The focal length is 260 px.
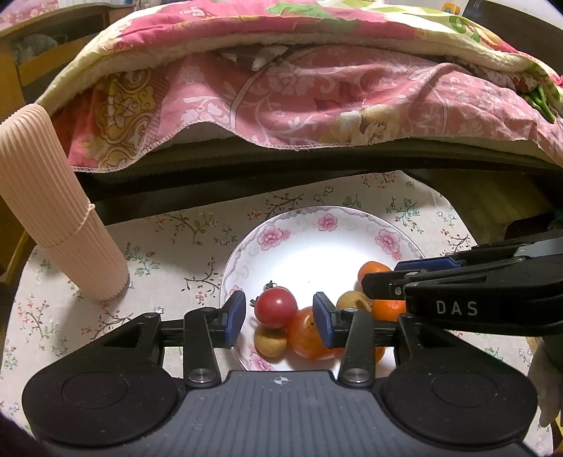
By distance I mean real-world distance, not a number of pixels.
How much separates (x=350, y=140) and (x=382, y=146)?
7.7cm

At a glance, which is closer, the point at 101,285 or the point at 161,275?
the point at 101,285

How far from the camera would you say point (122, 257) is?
0.22 meters

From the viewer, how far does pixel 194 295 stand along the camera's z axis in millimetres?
228

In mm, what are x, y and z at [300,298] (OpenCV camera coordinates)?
(17, 53, 221)

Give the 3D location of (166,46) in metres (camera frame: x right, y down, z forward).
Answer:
(-0.092, -0.154, 0.157)

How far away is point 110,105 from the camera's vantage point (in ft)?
0.58

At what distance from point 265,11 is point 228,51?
0.07m

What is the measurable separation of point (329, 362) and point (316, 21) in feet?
0.93

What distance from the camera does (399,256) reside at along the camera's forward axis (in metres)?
0.23

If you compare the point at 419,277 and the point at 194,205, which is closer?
the point at 419,277

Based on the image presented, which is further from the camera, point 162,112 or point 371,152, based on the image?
point 371,152

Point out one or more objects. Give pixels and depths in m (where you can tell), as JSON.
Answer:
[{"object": "white floral plate", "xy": [327, 246], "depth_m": 0.251}, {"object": "pink quilt", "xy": [299, 88], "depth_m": 0.205}, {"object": "floral cloth", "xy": [169, 239], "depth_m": 0.266}, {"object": "larger orange-red fruit", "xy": [304, 334], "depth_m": 0.165}, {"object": "tan fruit", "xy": [269, 339], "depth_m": 0.172}, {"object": "ribbed pink cylinder", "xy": [49, 207]}]

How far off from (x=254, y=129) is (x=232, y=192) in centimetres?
7.7

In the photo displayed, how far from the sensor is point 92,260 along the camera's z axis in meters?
0.18

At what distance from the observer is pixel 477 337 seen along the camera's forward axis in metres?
0.19

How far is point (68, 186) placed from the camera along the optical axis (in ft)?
0.44

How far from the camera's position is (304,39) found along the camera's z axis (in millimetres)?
191
